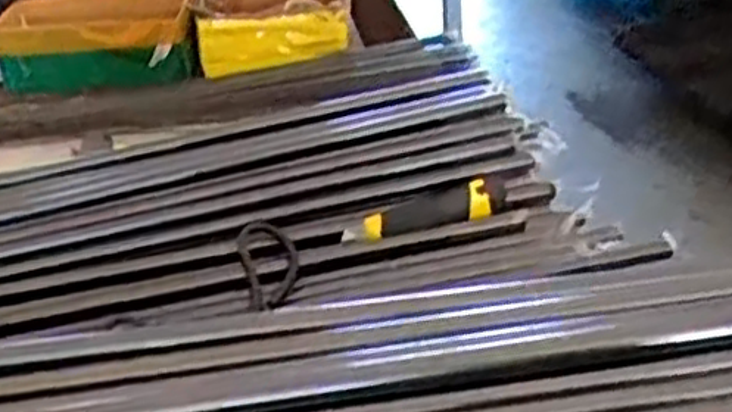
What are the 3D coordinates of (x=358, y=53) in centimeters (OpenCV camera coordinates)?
(-1.0, -20.2, 126.5)

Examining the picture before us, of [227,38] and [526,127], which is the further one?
[227,38]

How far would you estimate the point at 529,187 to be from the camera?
930 mm

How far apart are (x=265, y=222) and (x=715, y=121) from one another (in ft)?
5.927

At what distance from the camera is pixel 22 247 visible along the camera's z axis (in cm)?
89.9

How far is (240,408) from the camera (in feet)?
2.122

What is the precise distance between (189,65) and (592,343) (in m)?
0.766

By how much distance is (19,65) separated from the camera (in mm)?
1255

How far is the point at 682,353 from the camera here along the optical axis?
0.660 meters

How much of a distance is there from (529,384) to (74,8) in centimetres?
90.0

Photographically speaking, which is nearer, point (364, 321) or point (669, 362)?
point (669, 362)

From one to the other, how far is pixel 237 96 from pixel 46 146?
25.3 cm

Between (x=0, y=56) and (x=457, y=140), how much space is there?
2.169 ft

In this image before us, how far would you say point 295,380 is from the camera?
66.4 cm

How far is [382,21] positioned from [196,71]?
76.7cm

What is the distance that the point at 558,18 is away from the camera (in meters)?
2.817

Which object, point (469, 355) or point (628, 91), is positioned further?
point (628, 91)

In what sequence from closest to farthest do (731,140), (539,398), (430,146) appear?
(539,398), (430,146), (731,140)

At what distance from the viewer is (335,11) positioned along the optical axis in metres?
1.239

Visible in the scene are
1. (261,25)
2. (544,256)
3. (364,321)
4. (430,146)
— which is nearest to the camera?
(364,321)

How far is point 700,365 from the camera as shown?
0.654 m

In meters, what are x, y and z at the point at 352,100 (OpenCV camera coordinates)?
(-0.014, -0.113, 1.029)

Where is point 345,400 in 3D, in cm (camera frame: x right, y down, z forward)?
(-1.4, 13.2, 64.7)
